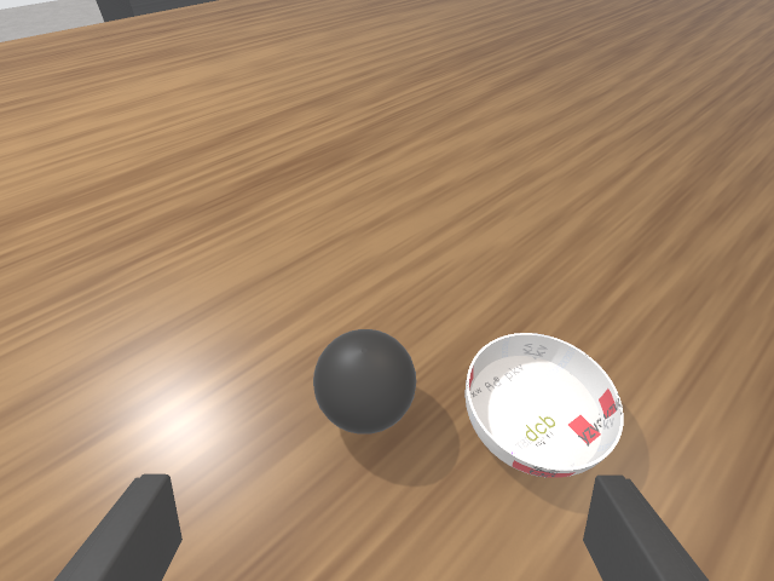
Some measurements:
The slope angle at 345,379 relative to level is 36 deg.
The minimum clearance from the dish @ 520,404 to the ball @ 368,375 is 0.022 m.
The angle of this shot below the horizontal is 47 deg.
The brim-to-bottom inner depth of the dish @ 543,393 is 0.014 m.
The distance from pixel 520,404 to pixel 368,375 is 0.077 m.
